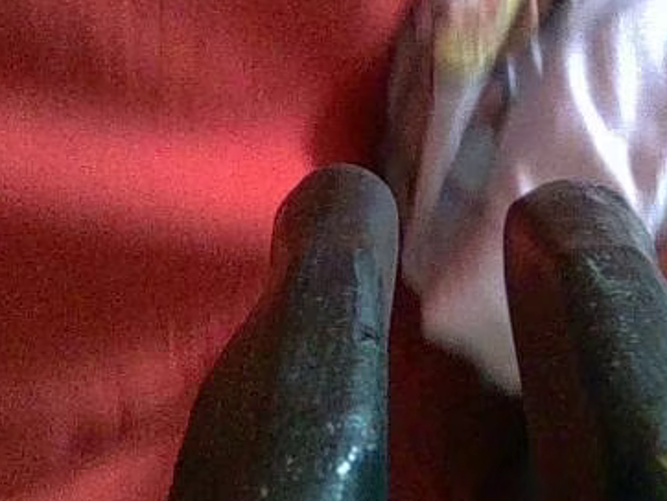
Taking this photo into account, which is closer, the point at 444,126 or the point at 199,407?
the point at 199,407

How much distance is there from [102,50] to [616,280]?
10.7 centimetres

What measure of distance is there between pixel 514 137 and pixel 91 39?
0.174 metres

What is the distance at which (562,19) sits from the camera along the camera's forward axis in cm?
28.1

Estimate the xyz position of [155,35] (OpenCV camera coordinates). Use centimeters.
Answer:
(-3.6, -4.3, 14.7)

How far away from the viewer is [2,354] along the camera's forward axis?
0.178 meters

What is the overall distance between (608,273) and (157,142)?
0.121m

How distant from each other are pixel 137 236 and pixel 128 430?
0.310 feet

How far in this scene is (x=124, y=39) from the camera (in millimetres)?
141

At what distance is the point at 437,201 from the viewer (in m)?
0.282

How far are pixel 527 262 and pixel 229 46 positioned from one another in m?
0.109

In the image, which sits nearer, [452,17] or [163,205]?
[163,205]

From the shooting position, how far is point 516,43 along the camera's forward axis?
270 millimetres

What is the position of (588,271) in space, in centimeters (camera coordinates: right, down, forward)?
(2.4, 0.2, 6.9)

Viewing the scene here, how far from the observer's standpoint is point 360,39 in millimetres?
228

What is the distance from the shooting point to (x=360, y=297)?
7.1 centimetres

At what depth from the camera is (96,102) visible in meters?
0.145

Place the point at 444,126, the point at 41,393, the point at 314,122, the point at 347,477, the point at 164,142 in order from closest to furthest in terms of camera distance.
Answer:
the point at 347,477
the point at 164,142
the point at 41,393
the point at 314,122
the point at 444,126

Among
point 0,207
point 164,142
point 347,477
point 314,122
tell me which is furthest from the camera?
point 314,122

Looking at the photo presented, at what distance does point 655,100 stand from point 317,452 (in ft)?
0.812

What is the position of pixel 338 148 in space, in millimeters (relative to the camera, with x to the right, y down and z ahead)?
(1, -35, 257)

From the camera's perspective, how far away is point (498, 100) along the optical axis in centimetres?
27.0

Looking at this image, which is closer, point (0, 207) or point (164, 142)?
point (0, 207)
